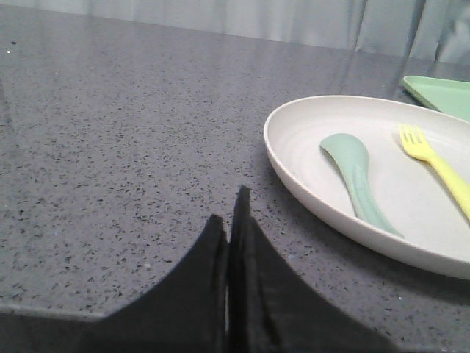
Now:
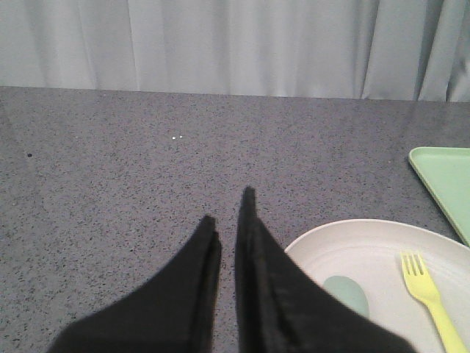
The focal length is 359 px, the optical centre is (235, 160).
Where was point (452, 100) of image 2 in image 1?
[440, 60]
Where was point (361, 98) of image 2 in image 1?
[355, 49]
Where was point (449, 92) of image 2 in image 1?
[438, 52]
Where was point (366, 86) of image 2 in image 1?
[360, 38]
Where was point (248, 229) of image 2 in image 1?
on the gripper
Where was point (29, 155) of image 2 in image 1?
[14, 45]
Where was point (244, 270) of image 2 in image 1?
on the gripper
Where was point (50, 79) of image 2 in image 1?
[40, 2]
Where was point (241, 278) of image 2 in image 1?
on the gripper
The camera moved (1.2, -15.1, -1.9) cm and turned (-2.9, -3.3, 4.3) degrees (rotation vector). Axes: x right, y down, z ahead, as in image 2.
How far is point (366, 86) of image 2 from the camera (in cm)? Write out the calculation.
In image 1: (360, 38)
Lens distortion: small
Without the rotation = (360, 38) rotated by (2.9, 3.3, -4.3) degrees = (376, 4)
Parallax in y = 4 - 86 = -82 px
Pixels from centre = 4 - 160 = -156 px
Depth = (focal length × move down - pixels from centre × move ahead) / parallax = (359 × (-15.1) - (-156) × (-1.9)) / (-82) = (-5420.9 - 296.4) / (-82) = -5717.3 / (-82) = 69.7 cm
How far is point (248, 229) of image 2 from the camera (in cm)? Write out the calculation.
In image 1: it moves with the camera, so can't triangulate
Depth by eye ≈ 10.6 cm
